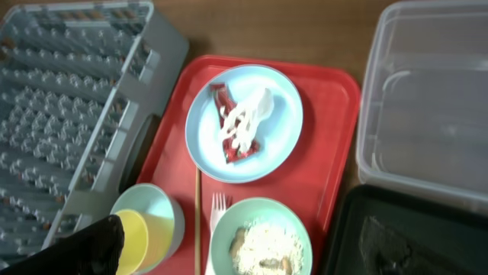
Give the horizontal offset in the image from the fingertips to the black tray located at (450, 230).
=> 0.221 m right.
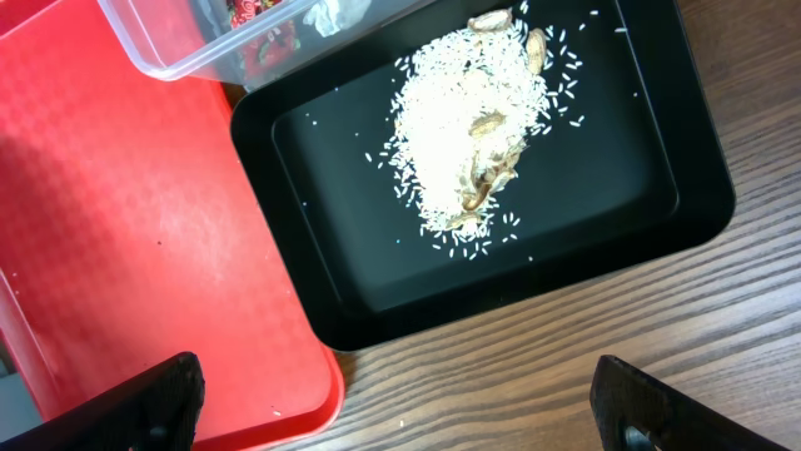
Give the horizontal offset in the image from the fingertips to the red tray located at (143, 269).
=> 0.217 m left.
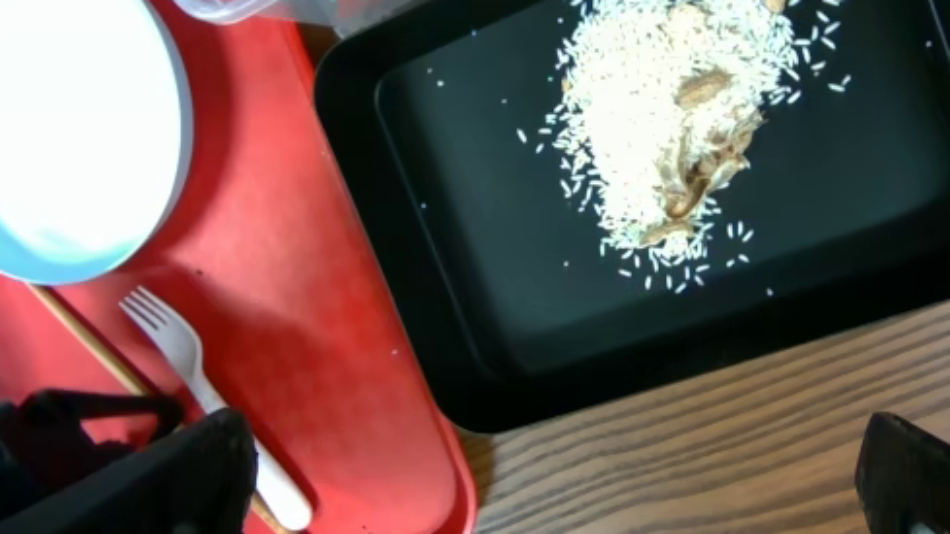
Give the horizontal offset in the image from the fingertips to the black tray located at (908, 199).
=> 0.152 m right.
